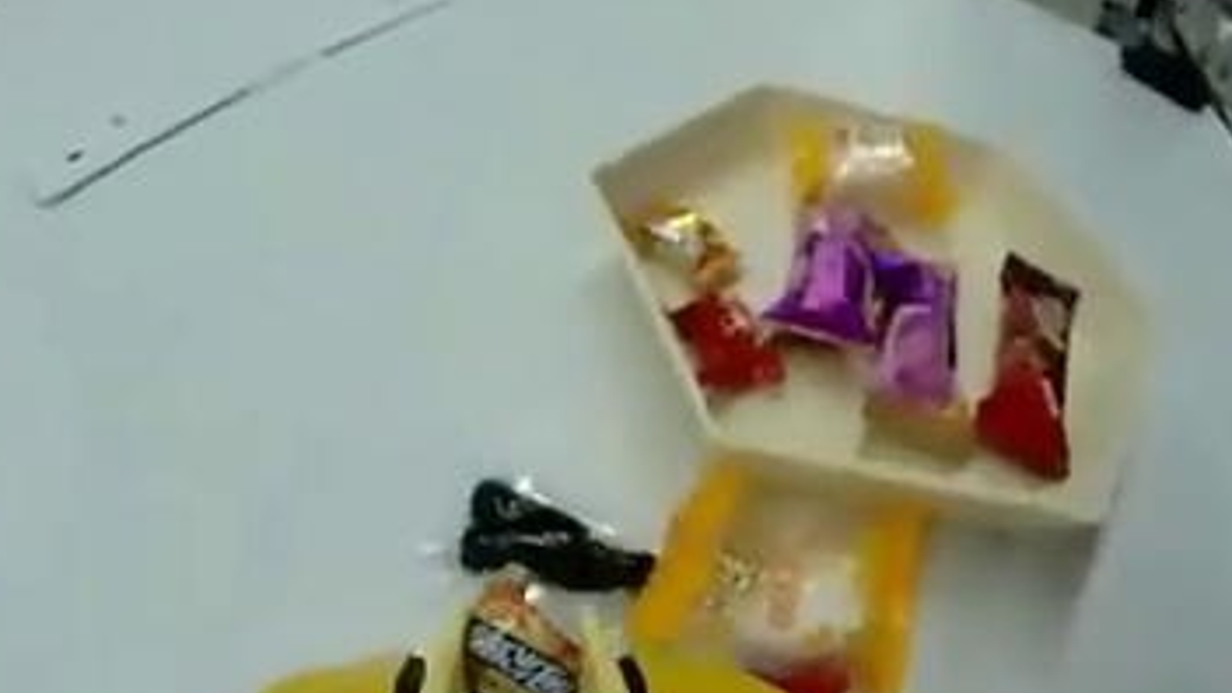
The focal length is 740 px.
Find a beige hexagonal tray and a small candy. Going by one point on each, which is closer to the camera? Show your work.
Beige hexagonal tray: at (722, 162), depth ≈ 28.9 cm
Small candy: at (729, 355), depth ≈ 21.4 cm
Compare the depths: 21.4 < 28.9
Closer to the camera: small candy
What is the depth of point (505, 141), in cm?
32.7
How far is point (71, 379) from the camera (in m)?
0.23
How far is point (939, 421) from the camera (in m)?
0.19
